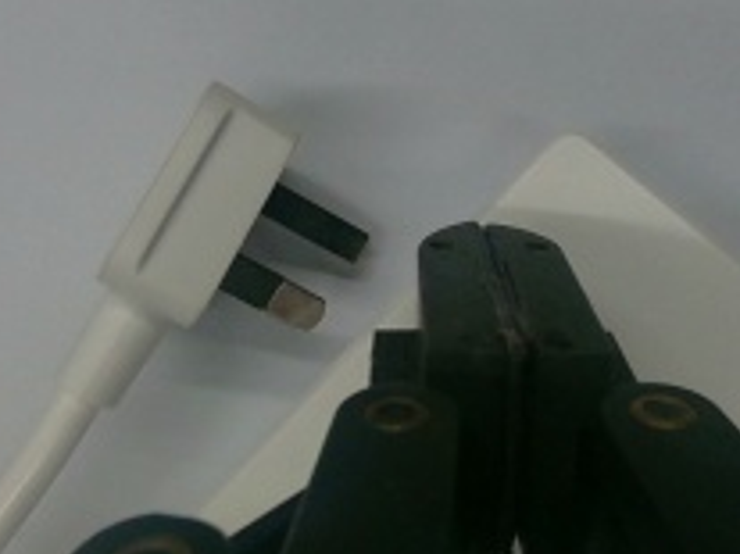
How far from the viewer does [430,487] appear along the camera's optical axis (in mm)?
62

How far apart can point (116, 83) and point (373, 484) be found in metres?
0.122

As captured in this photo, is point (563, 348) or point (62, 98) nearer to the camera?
point (563, 348)

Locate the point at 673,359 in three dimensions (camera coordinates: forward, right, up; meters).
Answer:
(0.103, 0.041, -0.011)

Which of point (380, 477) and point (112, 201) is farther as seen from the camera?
point (112, 201)

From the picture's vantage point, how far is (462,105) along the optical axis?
0.141 metres

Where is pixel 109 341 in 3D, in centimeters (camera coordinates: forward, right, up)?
(12.1, -4.0, -1.0)

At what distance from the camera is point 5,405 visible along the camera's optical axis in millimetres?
151

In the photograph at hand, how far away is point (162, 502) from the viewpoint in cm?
14.1

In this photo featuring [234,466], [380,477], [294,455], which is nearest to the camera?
[380,477]

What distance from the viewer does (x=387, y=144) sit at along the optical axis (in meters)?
0.143

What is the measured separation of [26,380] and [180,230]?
0.060m

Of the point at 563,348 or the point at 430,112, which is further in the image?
the point at 430,112

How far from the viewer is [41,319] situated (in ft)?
0.502

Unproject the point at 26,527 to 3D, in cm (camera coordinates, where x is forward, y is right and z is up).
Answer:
(14.6, -6.2, -4.5)

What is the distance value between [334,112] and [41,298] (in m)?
0.067

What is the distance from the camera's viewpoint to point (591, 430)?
0.073 metres

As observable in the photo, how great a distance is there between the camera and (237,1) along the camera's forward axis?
15.6cm

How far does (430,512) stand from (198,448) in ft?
0.296

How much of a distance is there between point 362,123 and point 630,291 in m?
0.063

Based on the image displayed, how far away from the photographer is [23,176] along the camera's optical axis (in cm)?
15.9

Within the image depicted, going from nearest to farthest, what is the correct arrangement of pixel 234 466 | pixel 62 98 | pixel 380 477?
pixel 380 477
pixel 234 466
pixel 62 98

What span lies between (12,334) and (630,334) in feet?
0.379
